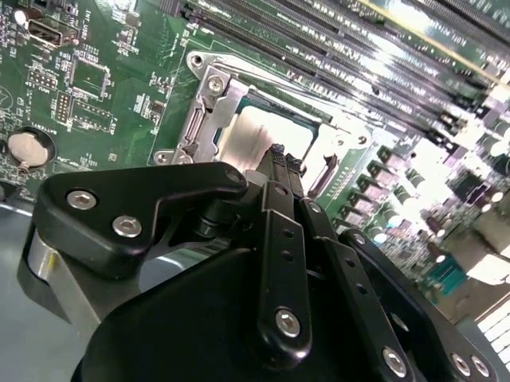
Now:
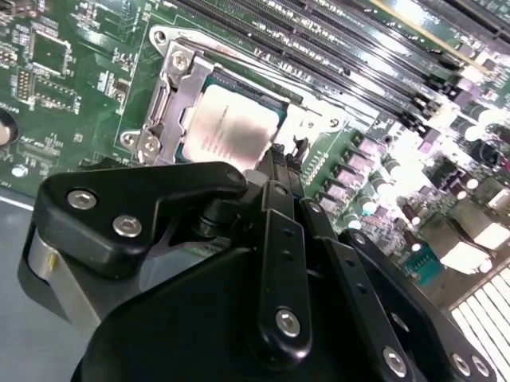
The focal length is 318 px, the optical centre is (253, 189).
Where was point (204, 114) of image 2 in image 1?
[238, 134]
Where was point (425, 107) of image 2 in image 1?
[452, 124]
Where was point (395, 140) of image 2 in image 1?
[421, 155]
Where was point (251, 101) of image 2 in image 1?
[286, 121]
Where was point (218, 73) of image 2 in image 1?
[252, 94]
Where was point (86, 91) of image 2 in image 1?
[122, 113]
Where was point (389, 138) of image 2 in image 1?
[414, 154]
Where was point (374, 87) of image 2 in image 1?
[401, 106]
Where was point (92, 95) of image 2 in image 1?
[128, 116]
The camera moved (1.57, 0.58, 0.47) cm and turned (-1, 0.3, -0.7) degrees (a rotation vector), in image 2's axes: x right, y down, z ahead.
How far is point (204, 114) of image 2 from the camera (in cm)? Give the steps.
Same point in image 1: (238, 134)
Lens distortion: small
With the camera's turn undone = (238, 134) rotated by (1, -0.3, 0.7) degrees = (237, 128)
Shift in x = 237 - 204 = 33 px
Pixels from centre = 237 - 253 = -16 px
Depth = (focal length * move right - pixels from centre * move ahead) / shift = (318 * 1.57 - (-16) * 0.47) / 33 = (499.26 - (-7.52)) / 33 = 506.78 / 33 = 15.4 cm
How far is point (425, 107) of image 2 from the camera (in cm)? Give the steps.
Same point in image 1: (452, 124)
Lens distortion: small
With the camera's turn undone = (452, 124) rotated by (1, -0.3, 0.7) degrees = (451, 121)
Shift in x = 451 - 425 = 26 px
Pixels from centre = 451 - 253 = 198 px
Depth = (focal length * move right - pixels from centre * move ahead) / shift = (318 * 1.57 - 198 * 0.47) / 26 = (499.26 - 93.06) / 26 = 406.2 / 26 = 15.6 cm
